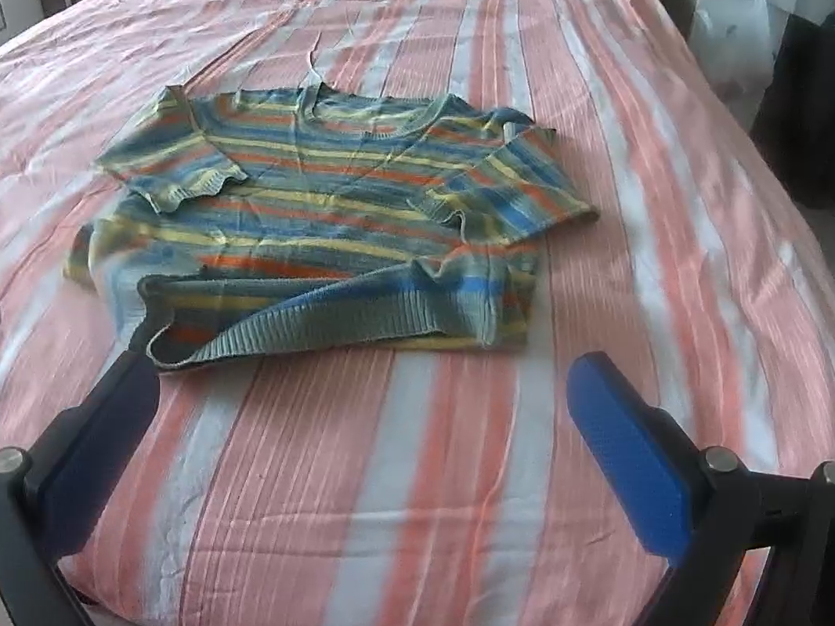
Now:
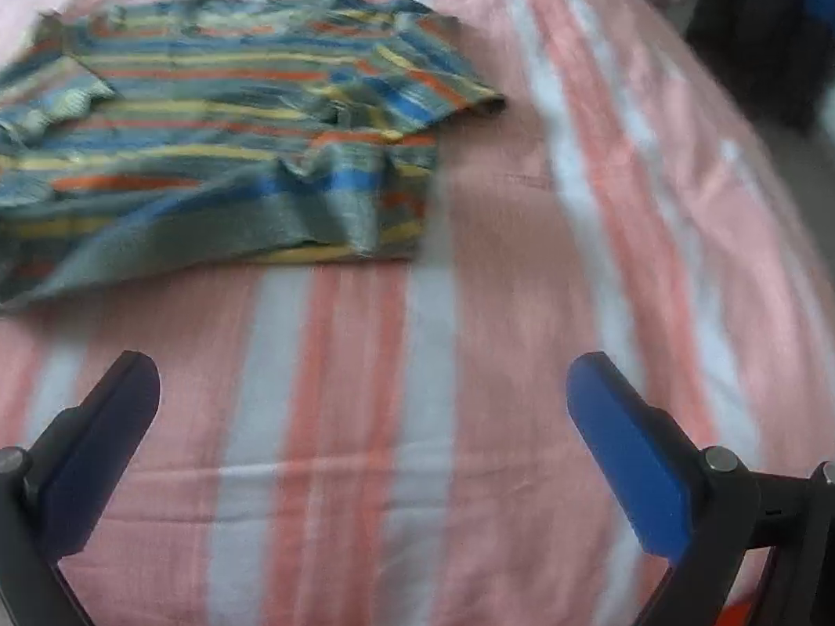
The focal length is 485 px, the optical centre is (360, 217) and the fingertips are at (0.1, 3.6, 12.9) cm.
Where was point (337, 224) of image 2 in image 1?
[465, 321]
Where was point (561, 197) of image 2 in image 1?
[640, 300]
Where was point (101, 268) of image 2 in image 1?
[258, 343]
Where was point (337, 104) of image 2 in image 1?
[458, 212]
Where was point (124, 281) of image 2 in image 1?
[275, 354]
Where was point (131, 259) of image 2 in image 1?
[286, 338]
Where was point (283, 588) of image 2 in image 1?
[394, 612]
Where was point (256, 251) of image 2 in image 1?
[394, 338]
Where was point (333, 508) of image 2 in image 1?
[445, 548]
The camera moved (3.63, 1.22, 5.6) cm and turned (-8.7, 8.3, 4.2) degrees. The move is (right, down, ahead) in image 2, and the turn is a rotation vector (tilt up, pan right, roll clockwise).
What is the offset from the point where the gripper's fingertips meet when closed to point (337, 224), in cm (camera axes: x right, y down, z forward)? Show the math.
Same point in image 1: (465, 321)
Lens distortion: too large to triangulate
Depth by eye ≈ 26.0 cm
Right of the camera = (x - centre x) · depth / focal length = (337 - 360) · 26.0 / 485 = -1.2 cm
Down from the camera = (y - centre y) · depth / focal length = (224 - 217) · 26.0 / 485 = 0.4 cm
From the fingertips = (right, down, depth) - fingertips = (-1.2, 0.4, 26.0) - (0.1, 3.6, 12.9) = (-1.3, -3.2, 13.1) cm
Between the fingers? no
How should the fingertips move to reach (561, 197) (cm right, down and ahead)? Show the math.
Same point in image 1: (640, 300)
Lens distortion: too large to triangulate
Depth by eye ≈ 31.7 cm
Right of the camera ≈ 14.0 cm
Down from the camera ≈ -1.4 cm
From the fingertips = (right, down, depth) - fingertips = (14.0, -1.4, 31.7) - (0.1, 3.6, 12.9) = (13.9, -5.0, 18.8) cm
Between the fingers? no
